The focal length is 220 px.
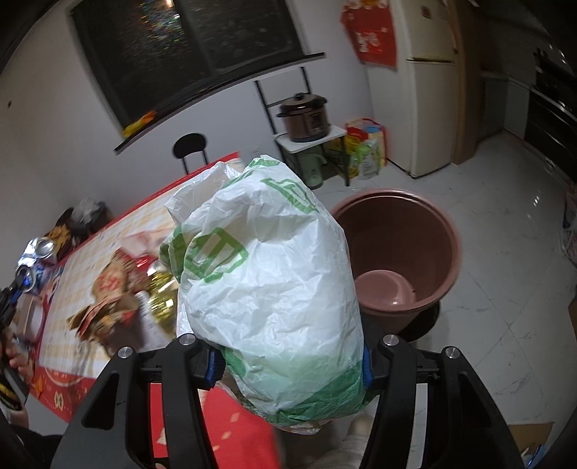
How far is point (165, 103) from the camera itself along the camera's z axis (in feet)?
3.746

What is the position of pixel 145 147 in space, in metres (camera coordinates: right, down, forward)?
(-0.959, -0.629, 1.191)

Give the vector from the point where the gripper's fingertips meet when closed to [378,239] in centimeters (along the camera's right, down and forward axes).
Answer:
(20.4, -3.9, 34.2)

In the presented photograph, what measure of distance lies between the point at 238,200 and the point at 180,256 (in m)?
0.037

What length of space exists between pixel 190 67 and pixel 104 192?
43.37 inches

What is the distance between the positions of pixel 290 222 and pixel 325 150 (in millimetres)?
1727

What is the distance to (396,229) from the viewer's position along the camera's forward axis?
1.467ft

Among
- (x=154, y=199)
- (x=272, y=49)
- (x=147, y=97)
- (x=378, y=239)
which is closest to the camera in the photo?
(x=378, y=239)

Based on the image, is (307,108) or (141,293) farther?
(307,108)

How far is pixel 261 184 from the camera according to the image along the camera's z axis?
0.279 feet

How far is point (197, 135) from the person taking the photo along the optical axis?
3.269 feet

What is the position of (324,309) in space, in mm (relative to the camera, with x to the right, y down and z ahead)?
(12, 23, 70)

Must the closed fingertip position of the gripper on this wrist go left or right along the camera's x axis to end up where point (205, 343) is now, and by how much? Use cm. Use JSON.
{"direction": "left", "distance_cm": 3.3}

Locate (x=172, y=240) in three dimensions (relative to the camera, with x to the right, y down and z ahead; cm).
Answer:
(-5.0, 0.0, 8.8)

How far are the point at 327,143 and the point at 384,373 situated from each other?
67.72 inches

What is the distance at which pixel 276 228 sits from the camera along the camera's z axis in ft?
0.267

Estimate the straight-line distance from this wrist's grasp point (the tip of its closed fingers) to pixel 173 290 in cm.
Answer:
27.3

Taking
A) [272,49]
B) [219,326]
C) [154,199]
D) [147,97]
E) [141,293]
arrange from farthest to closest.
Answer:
1. [272,49]
2. [147,97]
3. [154,199]
4. [141,293]
5. [219,326]

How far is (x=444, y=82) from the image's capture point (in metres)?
0.863

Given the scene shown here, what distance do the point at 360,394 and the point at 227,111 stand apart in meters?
1.567

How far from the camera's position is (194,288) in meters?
0.080

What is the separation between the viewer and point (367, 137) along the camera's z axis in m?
1.396

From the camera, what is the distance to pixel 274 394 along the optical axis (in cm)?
6.1

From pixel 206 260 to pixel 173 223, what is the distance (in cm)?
51.2

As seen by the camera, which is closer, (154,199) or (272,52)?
(154,199)

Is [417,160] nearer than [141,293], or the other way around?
[141,293]

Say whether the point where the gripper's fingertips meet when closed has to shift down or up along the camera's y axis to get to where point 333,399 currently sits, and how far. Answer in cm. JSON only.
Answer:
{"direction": "down", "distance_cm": 2.1}
